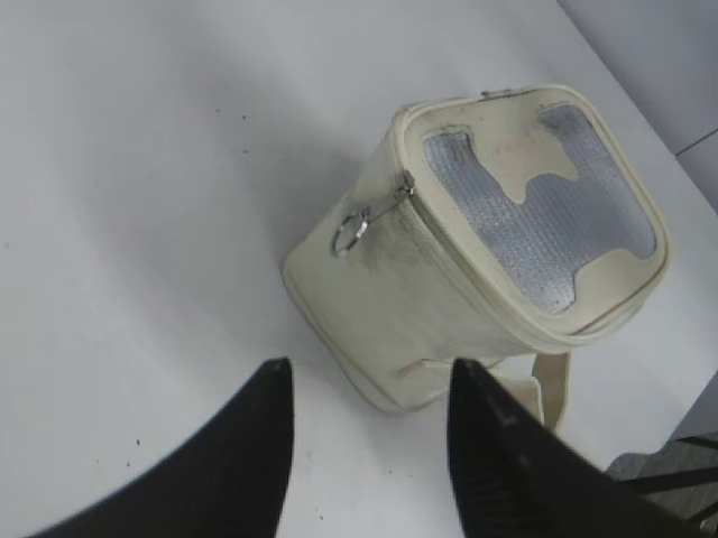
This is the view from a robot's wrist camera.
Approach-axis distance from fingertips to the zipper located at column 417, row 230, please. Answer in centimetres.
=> 14.7
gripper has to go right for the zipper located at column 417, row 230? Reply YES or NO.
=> YES
